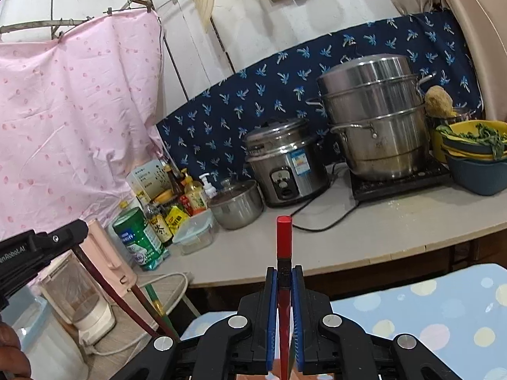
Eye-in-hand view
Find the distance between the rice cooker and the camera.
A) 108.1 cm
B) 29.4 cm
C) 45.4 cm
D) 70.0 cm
D

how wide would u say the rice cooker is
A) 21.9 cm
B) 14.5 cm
A

